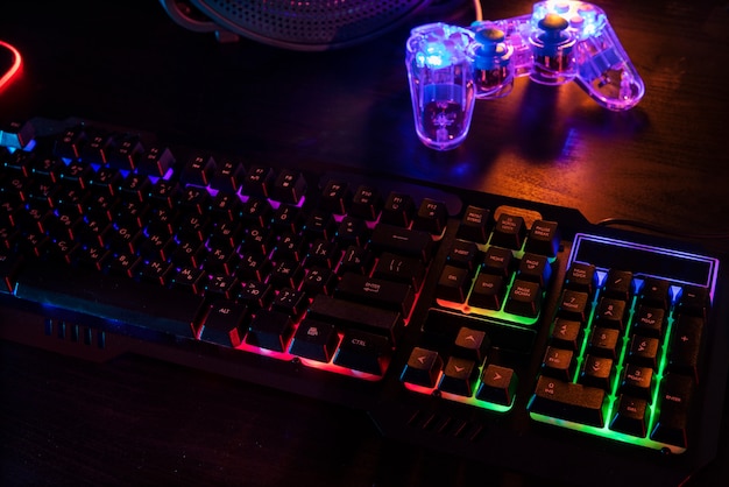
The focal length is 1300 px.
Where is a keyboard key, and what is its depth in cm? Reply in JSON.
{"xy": [356, 316], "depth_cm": 67.9}
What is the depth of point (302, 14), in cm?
88.4
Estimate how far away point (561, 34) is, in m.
0.797
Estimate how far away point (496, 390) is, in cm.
63.8
